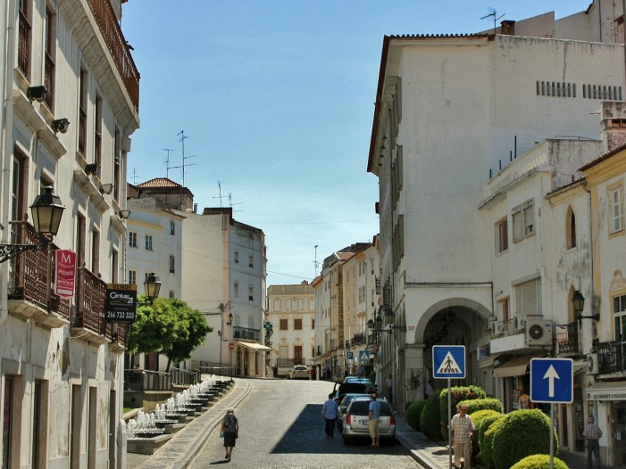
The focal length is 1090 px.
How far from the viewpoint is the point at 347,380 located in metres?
45.4

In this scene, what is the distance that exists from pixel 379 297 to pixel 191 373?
19.8 metres

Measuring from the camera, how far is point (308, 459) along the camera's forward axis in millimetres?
26920

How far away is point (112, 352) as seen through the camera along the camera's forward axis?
22727 millimetres

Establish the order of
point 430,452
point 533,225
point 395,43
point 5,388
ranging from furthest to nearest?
point 395,43
point 533,225
point 430,452
point 5,388

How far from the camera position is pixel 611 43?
148ft

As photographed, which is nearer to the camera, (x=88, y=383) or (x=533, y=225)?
(x=88, y=383)

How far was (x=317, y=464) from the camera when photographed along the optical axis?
25811 mm

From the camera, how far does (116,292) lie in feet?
66.5

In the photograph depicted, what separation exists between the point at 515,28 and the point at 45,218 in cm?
3769

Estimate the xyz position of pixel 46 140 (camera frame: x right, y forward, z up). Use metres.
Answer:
(-3.77, 15.38, 1.33)

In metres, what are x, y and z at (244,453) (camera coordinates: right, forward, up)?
(-1.79, 28.47, -5.72)

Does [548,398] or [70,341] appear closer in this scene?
[548,398]

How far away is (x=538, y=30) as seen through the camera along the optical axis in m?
47.1

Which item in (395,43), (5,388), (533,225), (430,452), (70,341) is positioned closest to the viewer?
(5,388)

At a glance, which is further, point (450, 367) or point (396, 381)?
point (396, 381)

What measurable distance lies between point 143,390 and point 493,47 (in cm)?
1866

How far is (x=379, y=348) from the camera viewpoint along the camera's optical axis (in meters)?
61.6

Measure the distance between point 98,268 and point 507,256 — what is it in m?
20.3

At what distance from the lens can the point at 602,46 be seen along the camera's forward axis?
141 ft

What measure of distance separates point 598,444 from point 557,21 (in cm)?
2534

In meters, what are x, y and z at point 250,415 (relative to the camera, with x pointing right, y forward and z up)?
(-2.38, 41.53, -6.88)

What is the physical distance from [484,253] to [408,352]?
185 inches
